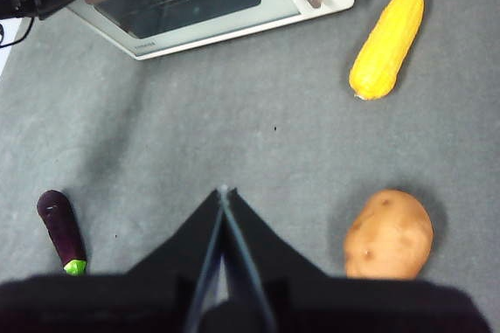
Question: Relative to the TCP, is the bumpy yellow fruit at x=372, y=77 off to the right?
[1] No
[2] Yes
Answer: [2] Yes

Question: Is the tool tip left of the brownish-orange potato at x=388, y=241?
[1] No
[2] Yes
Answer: [2] Yes

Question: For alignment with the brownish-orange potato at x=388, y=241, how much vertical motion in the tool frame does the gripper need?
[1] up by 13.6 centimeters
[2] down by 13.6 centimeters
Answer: [2] down by 13.6 centimeters

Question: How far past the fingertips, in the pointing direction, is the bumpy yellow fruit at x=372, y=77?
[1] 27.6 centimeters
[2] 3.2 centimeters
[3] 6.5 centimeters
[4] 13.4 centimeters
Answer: [1] 27.6 centimeters

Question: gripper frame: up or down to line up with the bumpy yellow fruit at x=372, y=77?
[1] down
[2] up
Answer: [1] down

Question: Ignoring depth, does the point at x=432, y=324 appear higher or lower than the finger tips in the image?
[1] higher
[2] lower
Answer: [2] lower

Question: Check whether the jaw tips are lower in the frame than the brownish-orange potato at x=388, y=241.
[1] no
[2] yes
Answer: [1] no

